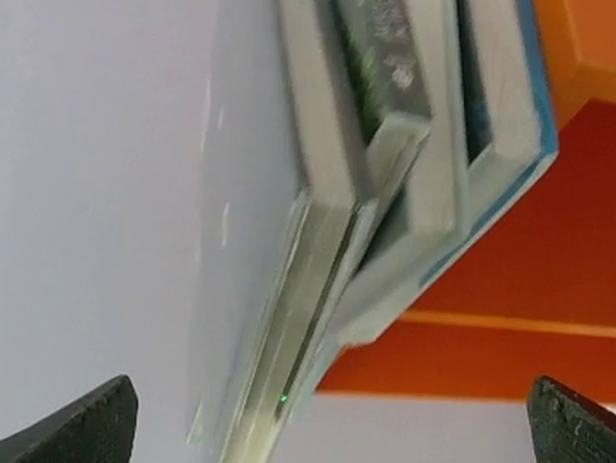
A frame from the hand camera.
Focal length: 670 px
Is the spot at pixel (174,5) located more distant from the camera compared to the spot at pixel (441,5)?
Options: Yes | No
Answer: Yes
Which is farther away in this picture, the spot at pixel (540,342) or the spot at pixel (212,29)?
Options: the spot at pixel (540,342) | the spot at pixel (212,29)
Answer: the spot at pixel (212,29)
Could you estimate how far the spot at pixel (482,26) is from the camera?
Options: 31.5 cm | 19.1 cm | 51.8 cm
Answer: 19.1 cm
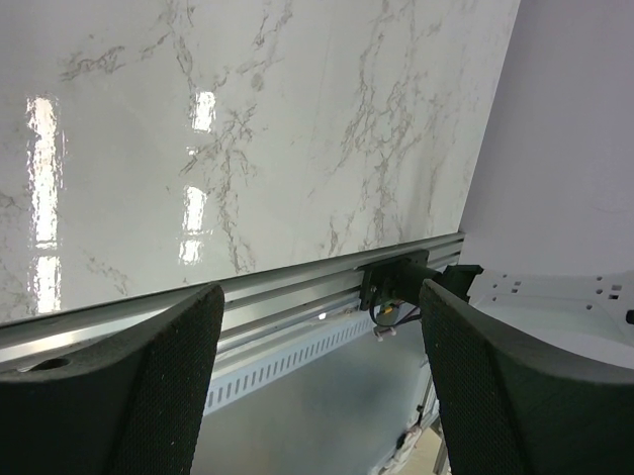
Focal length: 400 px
Is the spot at pixel (162,232) located more distant from the camera compared to the spot at pixel (57,67)?
Options: Yes | No
Answer: Yes
Which is farther away in this picture, the spot at pixel (342,215) or the spot at pixel (479,239)?
Options: the spot at pixel (342,215) | the spot at pixel (479,239)
Answer: the spot at pixel (479,239)
Could you estimate how far the spot at pixel (385,217) is from the camera?
Options: 114.1 cm | 55.5 cm
Answer: 55.5 cm
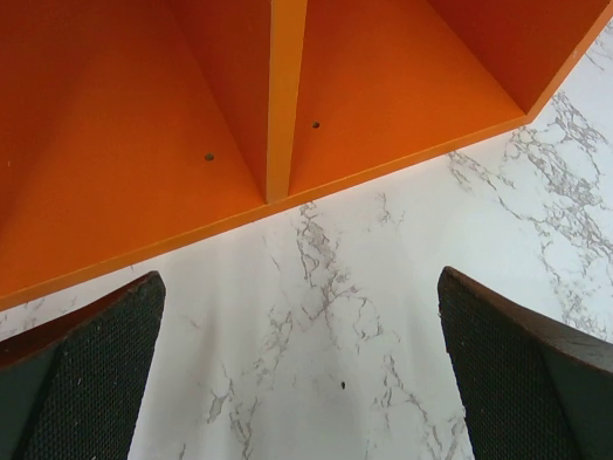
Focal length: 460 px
Is the spot at pixel (160,378) located more distant from the camera compared to the spot at pixel (180,130)?
Options: No | Yes
Answer: No
Which is farther away in this picture, the spot at pixel (462,47) or the spot at pixel (372,234)?
Options: the spot at pixel (372,234) | the spot at pixel (462,47)
Answer: the spot at pixel (462,47)
Could you estimate how far the spot at pixel (206,157) is from the camera?
Options: 62.5 cm | 98.7 cm | 39.5 cm | 25.0 cm
Answer: 25.0 cm
